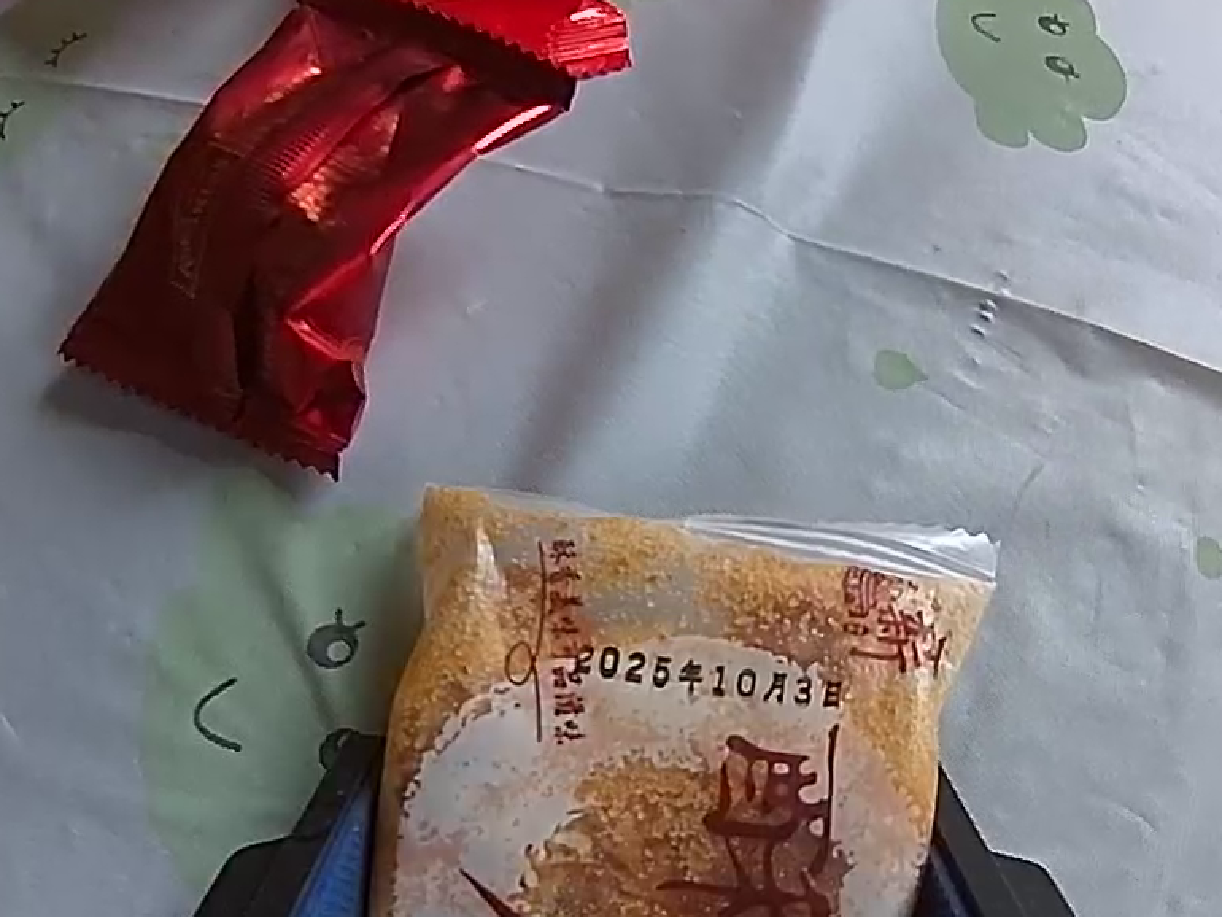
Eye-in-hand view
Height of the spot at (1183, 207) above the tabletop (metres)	0.000
